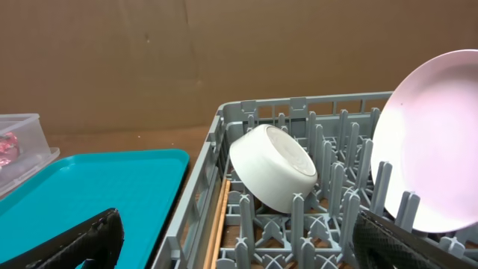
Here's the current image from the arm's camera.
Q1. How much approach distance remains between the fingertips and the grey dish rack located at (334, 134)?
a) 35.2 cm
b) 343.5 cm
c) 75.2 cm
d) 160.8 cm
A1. a)

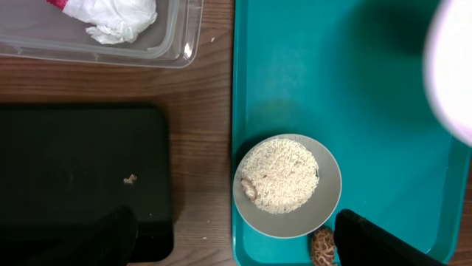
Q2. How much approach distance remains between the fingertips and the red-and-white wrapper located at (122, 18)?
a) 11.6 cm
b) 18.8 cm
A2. b)

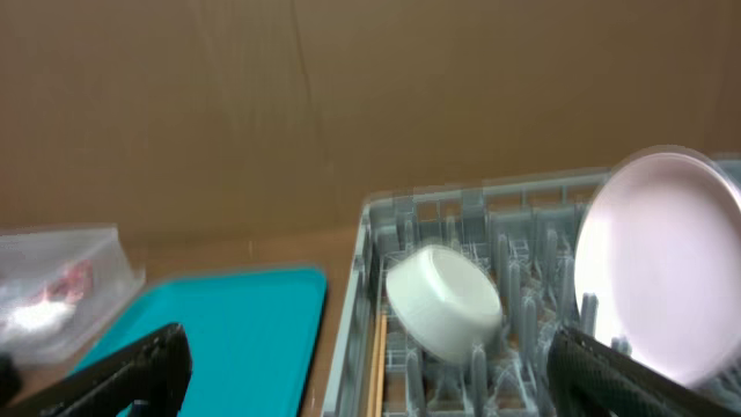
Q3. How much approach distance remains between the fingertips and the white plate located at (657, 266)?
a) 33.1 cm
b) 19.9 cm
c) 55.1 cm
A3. b)

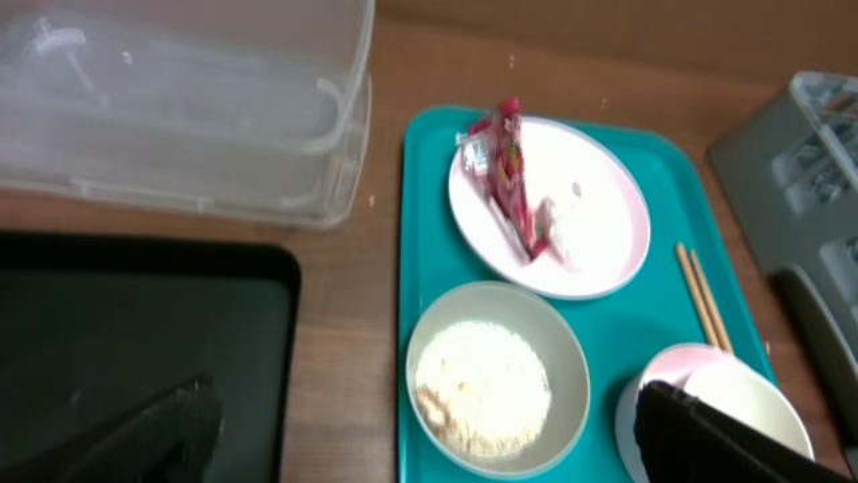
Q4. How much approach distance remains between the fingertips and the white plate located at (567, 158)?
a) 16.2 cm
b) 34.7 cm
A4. b)

